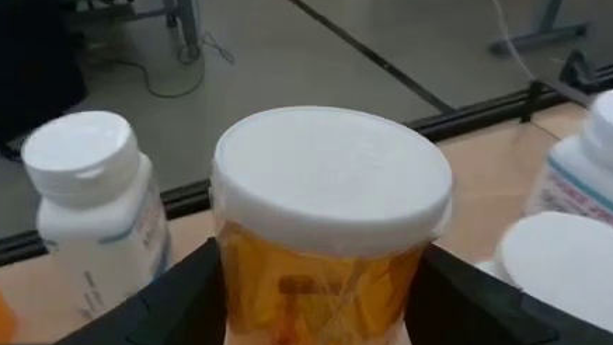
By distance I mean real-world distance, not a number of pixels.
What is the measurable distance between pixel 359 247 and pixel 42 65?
2.361 metres

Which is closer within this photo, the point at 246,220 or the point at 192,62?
the point at 246,220

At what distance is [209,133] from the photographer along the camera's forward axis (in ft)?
6.732

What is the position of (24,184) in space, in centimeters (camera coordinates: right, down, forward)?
(-115.8, 4.9, 177.9)

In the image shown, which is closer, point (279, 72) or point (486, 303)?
point (486, 303)

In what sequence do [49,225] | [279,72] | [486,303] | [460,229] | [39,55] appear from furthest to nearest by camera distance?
[279,72] → [39,55] → [460,229] → [49,225] → [486,303]

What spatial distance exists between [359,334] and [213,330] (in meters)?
0.029

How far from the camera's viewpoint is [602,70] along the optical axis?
67.0 centimetres

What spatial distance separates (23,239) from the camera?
0.403 metres

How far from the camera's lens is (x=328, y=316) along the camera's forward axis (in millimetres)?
86

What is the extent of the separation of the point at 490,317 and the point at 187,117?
7.196 ft

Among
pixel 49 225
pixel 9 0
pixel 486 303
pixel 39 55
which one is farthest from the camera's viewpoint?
pixel 39 55

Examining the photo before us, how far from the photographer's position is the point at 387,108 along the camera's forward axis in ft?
7.246

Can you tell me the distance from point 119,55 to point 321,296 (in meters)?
2.936

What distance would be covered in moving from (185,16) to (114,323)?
2759mm

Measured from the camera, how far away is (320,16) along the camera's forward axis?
3132 millimetres

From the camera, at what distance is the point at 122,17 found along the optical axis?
254.5 centimetres

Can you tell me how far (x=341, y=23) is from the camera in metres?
3.015

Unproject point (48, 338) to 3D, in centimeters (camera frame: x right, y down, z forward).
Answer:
(-11.3, 7.3, 18.8)

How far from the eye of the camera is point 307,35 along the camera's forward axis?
2870 mm

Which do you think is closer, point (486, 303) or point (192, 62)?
point (486, 303)

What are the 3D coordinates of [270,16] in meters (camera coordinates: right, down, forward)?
(-0.256, -1.081, 3.152)

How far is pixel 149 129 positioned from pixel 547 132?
6.545ft
